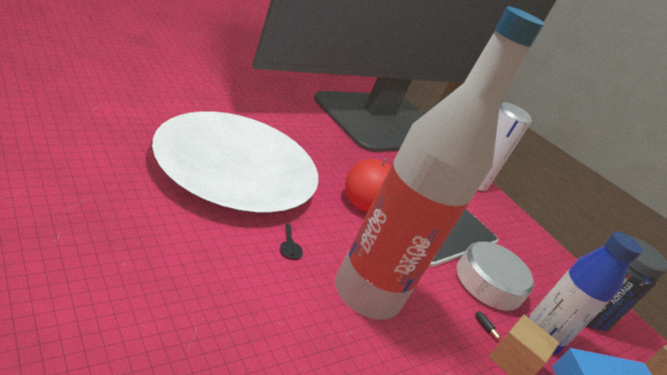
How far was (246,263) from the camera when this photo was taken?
0.507 m

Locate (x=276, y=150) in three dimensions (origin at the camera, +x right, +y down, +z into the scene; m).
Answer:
(-0.075, -0.049, 0.674)

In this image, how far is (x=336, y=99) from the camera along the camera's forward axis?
87.9cm

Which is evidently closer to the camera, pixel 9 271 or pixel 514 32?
pixel 514 32

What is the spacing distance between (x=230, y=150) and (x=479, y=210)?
374 mm

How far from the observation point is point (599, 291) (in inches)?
20.00

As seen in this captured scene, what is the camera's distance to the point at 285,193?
23.98 inches

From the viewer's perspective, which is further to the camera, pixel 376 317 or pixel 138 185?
pixel 138 185

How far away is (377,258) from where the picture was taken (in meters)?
0.473

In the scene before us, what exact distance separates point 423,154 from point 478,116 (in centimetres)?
5.1

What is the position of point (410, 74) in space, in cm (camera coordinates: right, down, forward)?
(12.6, -18.5, 84.7)

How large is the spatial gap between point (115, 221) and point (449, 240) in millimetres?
394

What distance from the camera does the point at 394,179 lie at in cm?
44.7

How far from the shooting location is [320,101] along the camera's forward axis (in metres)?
0.851

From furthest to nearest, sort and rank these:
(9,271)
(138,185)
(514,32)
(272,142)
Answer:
1. (272,142)
2. (138,185)
3. (9,271)
4. (514,32)

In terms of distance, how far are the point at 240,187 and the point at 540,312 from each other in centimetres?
36.0

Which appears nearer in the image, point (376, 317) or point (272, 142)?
point (376, 317)

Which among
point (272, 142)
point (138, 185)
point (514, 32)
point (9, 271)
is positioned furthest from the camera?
point (272, 142)

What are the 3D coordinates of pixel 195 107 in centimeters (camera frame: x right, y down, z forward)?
(-19.2, -11.2, 71.3)

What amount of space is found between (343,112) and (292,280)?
402mm

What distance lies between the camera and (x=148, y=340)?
40.2 cm

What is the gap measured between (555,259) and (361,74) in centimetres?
38.7

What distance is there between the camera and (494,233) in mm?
726
